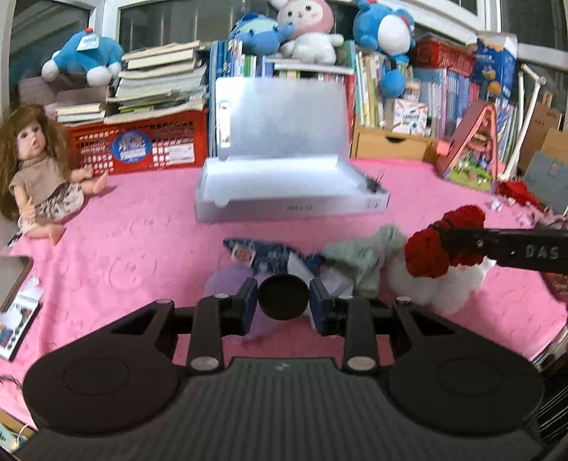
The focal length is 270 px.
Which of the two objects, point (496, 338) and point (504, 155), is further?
point (504, 155)

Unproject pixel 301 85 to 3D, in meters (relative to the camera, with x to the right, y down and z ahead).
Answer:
(0.040, -0.327, 0.569)

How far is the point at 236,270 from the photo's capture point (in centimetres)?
23.3

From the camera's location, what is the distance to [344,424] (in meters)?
0.040

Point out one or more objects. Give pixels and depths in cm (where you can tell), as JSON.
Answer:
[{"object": "pale green cloth", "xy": [365, 262], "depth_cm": 22.6}, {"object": "pink cloth", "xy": [134, 241], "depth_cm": 31.6}, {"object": "black round disc", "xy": [283, 297], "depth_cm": 14.2}, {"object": "red crate", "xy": [142, 145], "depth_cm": 53.5}, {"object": "blue patterned packet", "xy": [263, 254], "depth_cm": 23.3}, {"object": "open white box", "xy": [291, 191]}]

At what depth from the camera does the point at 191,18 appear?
2.131ft

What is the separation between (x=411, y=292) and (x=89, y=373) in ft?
0.815

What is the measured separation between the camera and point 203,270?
0.279 m

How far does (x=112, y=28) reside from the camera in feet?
1.724

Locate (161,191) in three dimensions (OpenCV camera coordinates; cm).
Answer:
(-22.9, -5.9, 45.7)

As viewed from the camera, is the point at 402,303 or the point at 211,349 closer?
the point at 211,349

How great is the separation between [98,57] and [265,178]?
476mm

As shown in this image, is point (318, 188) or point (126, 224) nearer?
point (126, 224)

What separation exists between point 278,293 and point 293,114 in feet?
1.721

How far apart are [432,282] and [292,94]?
0.513 m

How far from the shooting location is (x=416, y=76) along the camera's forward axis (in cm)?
69.5

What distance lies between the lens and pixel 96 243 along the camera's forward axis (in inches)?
11.83

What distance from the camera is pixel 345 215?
15.93 inches
